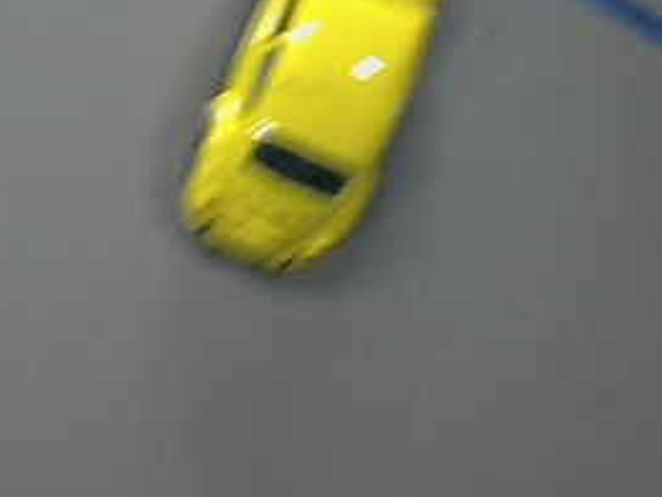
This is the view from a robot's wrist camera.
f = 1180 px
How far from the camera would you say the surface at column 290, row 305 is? 32.6 cm.
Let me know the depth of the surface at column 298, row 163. 30.3 cm.
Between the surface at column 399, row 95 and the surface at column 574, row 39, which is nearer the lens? The surface at column 399, row 95.
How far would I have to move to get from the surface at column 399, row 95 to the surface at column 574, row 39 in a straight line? 7.8 cm.
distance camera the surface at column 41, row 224 30.5 cm.
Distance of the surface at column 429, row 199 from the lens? 34.2 cm.
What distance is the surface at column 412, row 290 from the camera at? 33.9 cm.
